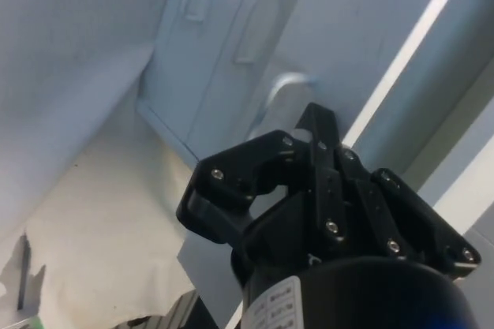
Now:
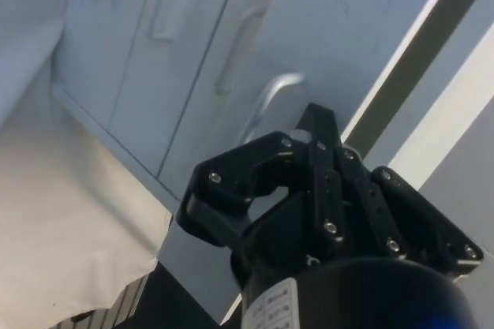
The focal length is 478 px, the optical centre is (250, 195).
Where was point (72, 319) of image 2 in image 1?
[128, 323]
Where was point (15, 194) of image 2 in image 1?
[95, 198]
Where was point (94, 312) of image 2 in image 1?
[149, 319]
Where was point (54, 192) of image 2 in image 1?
[128, 200]
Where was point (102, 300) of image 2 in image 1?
[158, 307]
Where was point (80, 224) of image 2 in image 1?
[146, 231]
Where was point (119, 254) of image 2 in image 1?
[177, 264]
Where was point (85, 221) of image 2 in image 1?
[151, 229]
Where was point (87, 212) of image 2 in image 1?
[154, 221]
